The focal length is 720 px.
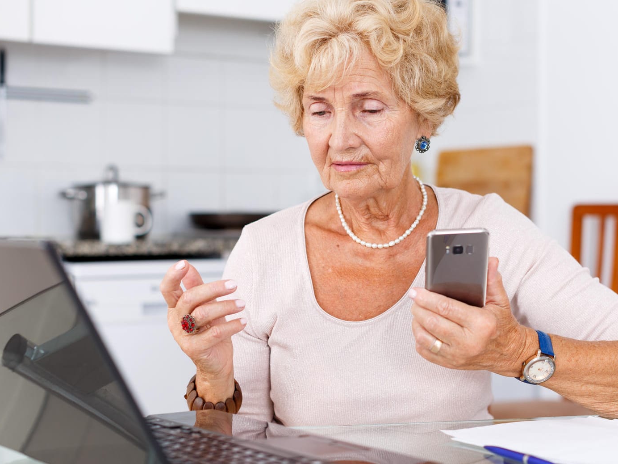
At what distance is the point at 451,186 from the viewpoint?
2.98m

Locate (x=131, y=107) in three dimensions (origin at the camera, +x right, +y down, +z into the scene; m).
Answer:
(-0.72, -0.51, 2.95)

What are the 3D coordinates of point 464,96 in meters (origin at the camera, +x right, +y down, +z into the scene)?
(0.67, -0.58, 3.12)

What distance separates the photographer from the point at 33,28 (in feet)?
8.17

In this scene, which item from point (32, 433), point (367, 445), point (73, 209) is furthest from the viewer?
point (73, 209)

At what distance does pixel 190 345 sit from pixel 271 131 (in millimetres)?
2325

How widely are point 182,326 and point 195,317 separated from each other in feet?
0.09

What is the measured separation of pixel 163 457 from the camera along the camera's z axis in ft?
1.78

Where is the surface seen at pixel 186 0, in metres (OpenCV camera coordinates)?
(-0.45, -0.86, 2.69)

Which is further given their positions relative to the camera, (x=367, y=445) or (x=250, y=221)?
(x=250, y=221)

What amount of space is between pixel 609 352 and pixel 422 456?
0.41 metres

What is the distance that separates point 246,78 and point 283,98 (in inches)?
75.4

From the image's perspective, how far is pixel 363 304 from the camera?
1214 millimetres

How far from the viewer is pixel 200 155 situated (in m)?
3.07

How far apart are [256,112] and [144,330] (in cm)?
119

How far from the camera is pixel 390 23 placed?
1149 millimetres

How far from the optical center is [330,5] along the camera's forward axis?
46.2 inches

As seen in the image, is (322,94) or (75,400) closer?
(75,400)

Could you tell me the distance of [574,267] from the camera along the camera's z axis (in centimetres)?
115

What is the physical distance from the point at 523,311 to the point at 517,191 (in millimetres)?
1703

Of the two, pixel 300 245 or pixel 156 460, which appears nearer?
pixel 156 460

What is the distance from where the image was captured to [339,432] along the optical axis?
0.84m

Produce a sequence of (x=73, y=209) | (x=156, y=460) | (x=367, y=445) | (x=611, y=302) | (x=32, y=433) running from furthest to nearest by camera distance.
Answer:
(x=73, y=209)
(x=611, y=302)
(x=367, y=445)
(x=32, y=433)
(x=156, y=460)
